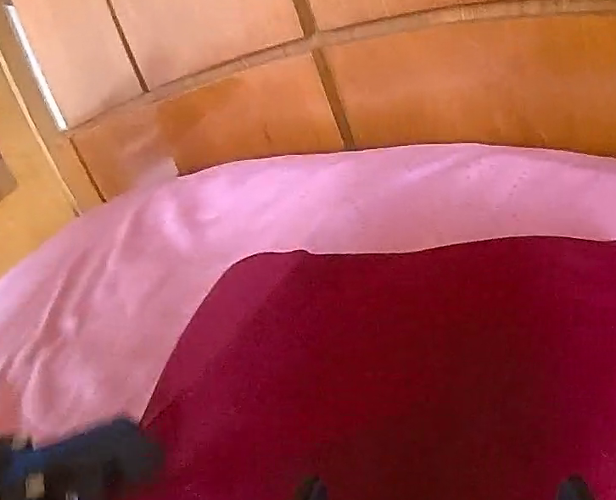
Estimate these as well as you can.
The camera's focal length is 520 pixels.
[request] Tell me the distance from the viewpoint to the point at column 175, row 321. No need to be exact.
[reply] About 428 millimeters.
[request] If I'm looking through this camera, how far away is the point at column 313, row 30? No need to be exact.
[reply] About 578 millimeters.
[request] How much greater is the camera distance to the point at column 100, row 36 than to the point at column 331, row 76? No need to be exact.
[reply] About 221 millimeters.
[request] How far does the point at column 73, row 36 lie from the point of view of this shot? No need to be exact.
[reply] About 870 millimeters.
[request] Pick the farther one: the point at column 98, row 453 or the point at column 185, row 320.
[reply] The point at column 185, row 320.
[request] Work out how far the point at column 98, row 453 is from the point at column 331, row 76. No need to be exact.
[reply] About 527 millimeters.
